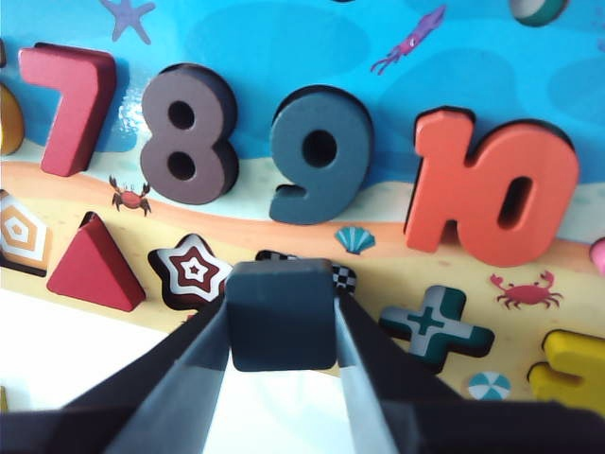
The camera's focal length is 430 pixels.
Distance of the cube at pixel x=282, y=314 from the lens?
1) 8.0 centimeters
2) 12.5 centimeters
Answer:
2)
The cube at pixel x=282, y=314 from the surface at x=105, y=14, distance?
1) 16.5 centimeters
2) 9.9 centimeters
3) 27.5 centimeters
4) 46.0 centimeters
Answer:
2)
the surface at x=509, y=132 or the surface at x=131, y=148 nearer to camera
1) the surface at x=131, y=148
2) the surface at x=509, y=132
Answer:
2)
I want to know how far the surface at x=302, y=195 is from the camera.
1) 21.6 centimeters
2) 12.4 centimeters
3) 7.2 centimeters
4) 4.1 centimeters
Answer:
2)
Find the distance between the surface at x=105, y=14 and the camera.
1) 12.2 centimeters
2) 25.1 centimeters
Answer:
1)
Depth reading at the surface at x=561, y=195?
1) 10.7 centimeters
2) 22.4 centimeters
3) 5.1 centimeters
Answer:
1)
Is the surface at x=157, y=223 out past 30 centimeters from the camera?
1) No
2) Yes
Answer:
1)
